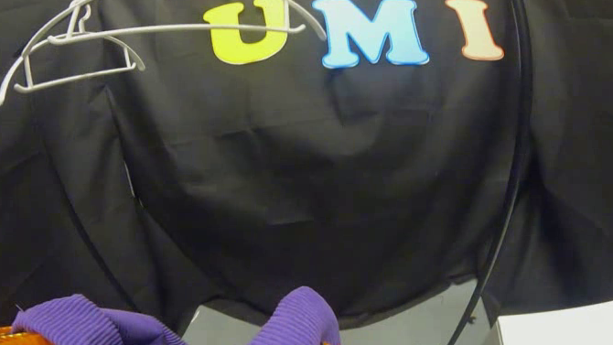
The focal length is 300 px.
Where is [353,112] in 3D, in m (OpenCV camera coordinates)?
(0.153, -0.228, 0.943)

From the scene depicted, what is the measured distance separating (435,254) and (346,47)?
0.917m

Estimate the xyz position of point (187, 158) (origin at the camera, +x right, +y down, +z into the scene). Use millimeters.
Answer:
(-441, -68, 1032)

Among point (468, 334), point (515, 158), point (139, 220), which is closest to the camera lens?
point (515, 158)

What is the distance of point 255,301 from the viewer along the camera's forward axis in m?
1.121

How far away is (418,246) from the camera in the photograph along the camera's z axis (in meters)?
0.998

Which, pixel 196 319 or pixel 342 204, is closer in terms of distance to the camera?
pixel 342 204

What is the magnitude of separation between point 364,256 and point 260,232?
0.390 m

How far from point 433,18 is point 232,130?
2.796 ft

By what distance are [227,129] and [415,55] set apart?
0.712m

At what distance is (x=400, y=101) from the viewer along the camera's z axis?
3.022 ft

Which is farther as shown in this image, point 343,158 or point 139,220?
point 139,220

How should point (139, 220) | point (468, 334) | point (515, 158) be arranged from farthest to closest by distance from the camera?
1. point (139, 220)
2. point (468, 334)
3. point (515, 158)

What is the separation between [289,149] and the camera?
97.2cm

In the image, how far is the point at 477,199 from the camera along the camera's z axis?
1.004 metres

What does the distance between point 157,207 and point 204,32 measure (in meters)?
0.809

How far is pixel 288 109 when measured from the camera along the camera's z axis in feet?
3.162

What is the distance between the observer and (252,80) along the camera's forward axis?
3.171ft

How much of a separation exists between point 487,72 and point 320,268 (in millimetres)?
1037

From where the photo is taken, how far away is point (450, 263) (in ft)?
3.413

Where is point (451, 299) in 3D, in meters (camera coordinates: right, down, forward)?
(0.608, 0.577, 1.004)

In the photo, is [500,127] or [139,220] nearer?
[500,127]

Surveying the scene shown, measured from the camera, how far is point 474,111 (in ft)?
2.971
